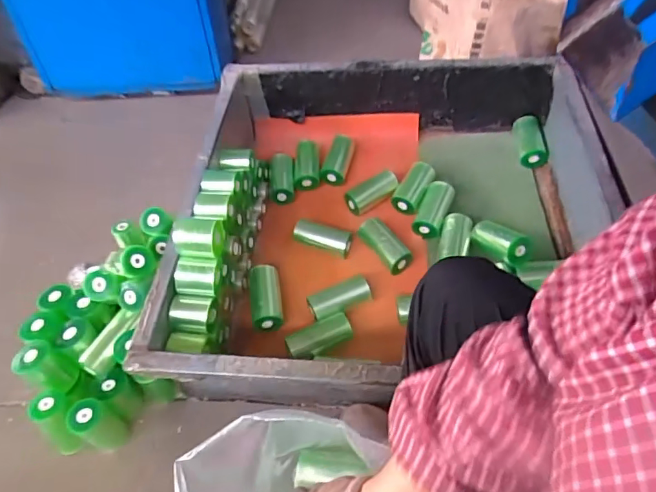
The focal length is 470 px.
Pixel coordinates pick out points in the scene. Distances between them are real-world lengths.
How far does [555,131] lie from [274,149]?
68.1 cm

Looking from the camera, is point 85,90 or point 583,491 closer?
point 583,491

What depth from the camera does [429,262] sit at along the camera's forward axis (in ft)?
3.368

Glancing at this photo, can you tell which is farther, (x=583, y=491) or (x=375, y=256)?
(x=375, y=256)

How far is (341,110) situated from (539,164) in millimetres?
500

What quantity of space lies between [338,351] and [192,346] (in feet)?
0.851

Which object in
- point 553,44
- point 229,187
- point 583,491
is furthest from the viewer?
point 553,44

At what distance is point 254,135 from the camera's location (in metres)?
1.235

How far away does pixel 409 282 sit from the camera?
0.996 m

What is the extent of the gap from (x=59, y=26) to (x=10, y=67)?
33.1 cm

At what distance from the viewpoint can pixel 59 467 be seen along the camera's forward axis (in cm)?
79.6

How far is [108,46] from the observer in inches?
65.88

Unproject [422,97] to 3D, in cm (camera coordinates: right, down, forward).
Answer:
(23.2, -36.3, 116.3)

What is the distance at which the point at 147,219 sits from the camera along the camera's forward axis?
900 mm

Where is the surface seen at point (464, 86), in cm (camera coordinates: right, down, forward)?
(32.7, -38.2, 113.5)

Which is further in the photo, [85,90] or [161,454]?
[85,90]

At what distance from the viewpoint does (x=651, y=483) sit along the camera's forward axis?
192mm

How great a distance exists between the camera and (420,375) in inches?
16.55

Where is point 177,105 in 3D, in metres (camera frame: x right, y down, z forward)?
(-0.538, -0.501, 1.693)

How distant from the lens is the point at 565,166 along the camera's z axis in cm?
101.9

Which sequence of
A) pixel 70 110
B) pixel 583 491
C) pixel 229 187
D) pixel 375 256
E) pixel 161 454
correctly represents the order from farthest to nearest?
pixel 70 110 → pixel 375 256 → pixel 229 187 → pixel 161 454 → pixel 583 491

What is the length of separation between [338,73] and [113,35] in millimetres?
977

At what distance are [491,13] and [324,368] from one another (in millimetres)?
894
